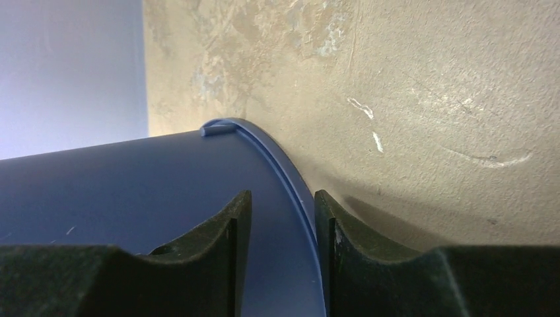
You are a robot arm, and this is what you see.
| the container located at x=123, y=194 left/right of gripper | Left. |
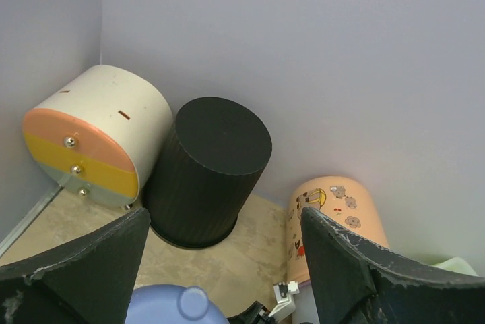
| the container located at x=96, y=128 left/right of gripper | Left. |
